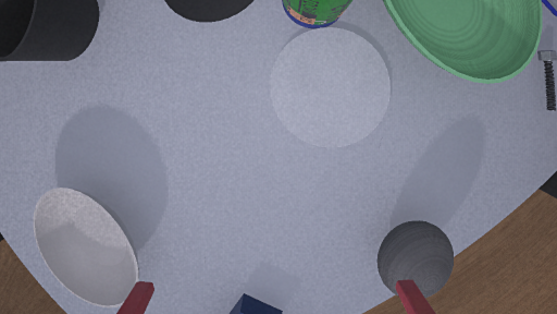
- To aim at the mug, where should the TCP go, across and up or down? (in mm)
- In the wrist camera view, aligning the jaws with the mug takes a move of 157 millimetres left and 132 millimetres up.
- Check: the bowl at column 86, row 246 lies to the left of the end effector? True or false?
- True.
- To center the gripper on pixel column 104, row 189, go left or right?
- Relative to my fingers, pixel column 104, row 189 is on my left.
